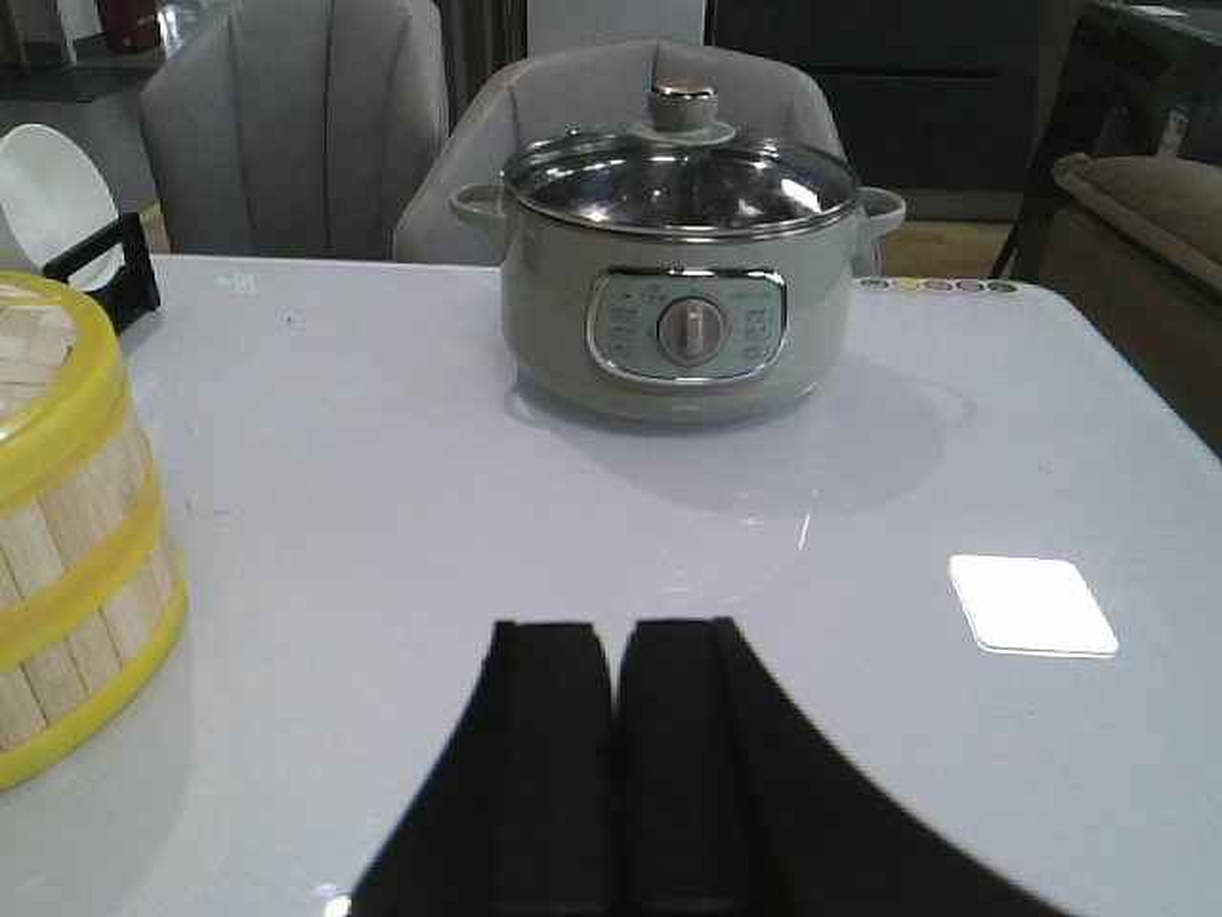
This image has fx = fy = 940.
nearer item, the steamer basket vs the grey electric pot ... The steamer basket.
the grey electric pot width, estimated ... 26 cm.
